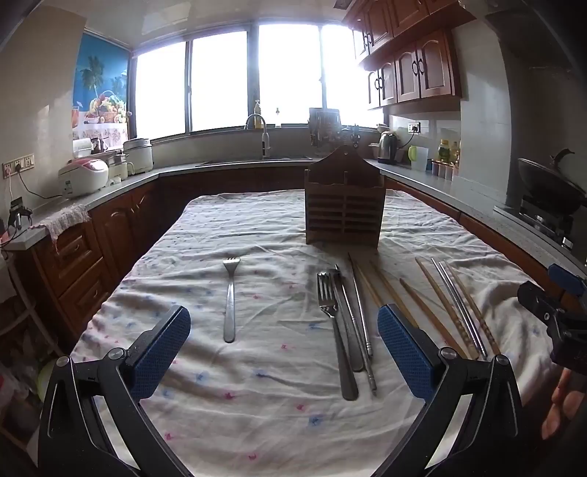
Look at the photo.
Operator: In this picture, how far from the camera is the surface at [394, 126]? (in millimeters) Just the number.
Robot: 1800
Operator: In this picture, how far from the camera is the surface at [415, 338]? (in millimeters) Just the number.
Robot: 72
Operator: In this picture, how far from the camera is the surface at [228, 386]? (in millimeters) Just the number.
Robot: 169
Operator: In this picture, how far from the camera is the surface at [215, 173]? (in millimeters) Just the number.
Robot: 1403
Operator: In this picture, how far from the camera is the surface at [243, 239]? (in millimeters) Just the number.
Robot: 454
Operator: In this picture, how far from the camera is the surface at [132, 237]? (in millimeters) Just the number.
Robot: 1111
